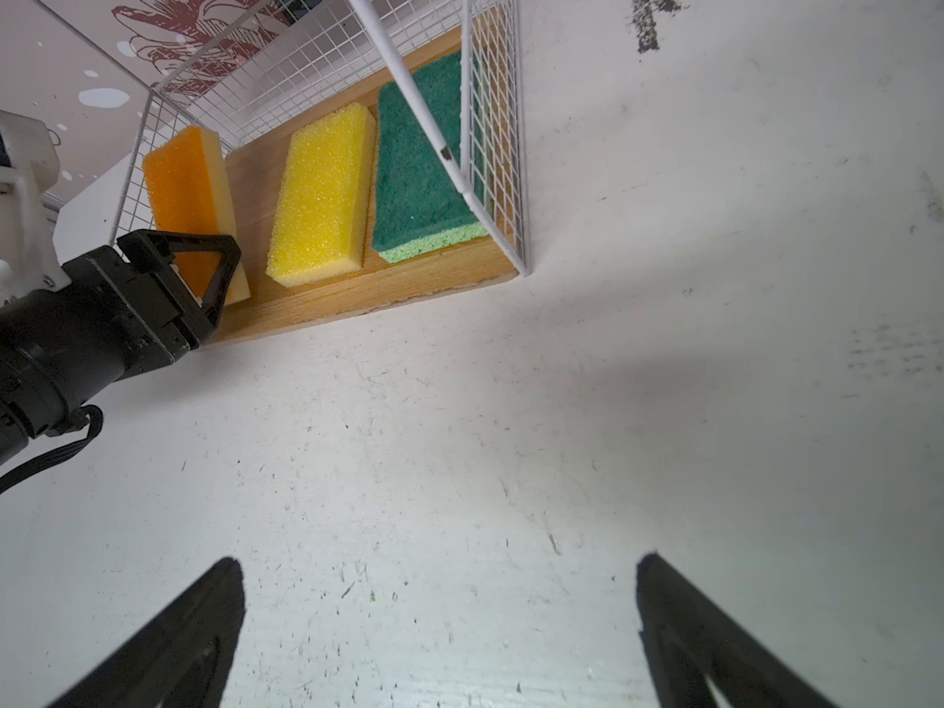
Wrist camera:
Measured from the fingertips, the bottom board located at [364, 288] is 7.5 inches away.
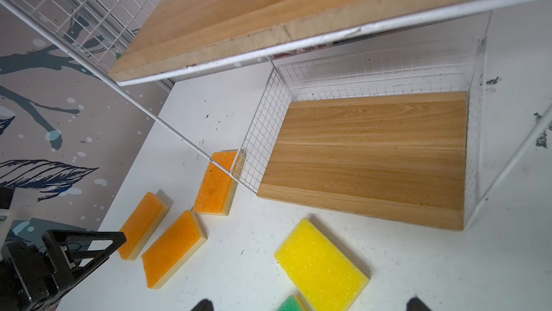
Measured from the fingertips, the yellow sponge is 7.7 inches away.
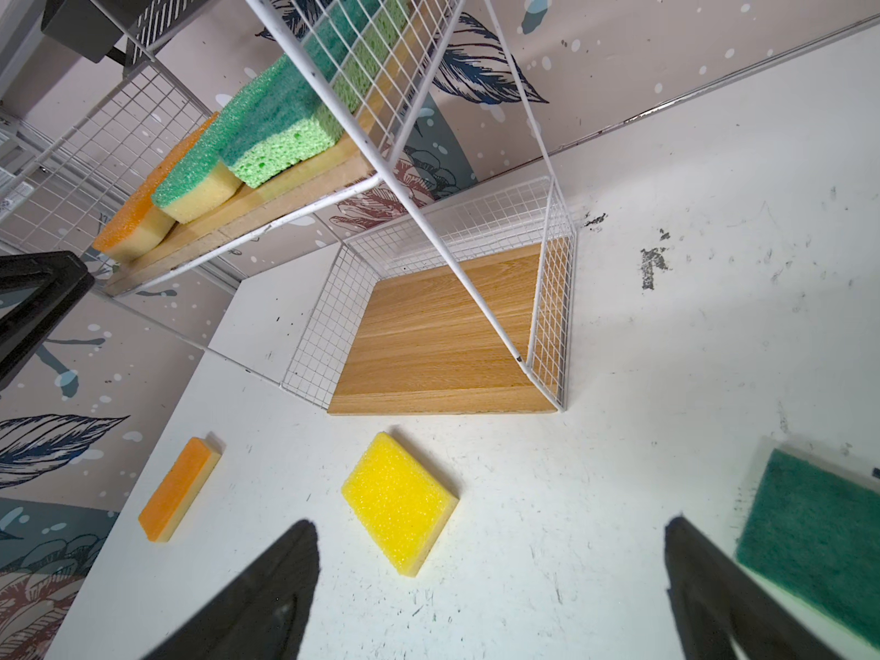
Measured from the fingertips, the dark green sponge located at [879, 565] is 9.0 inches away.
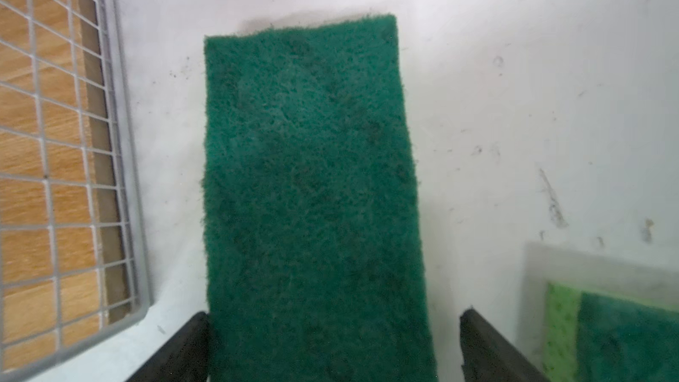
Measured from the fingertips, the dark green scrubbing sponge is 1.4 inches away.
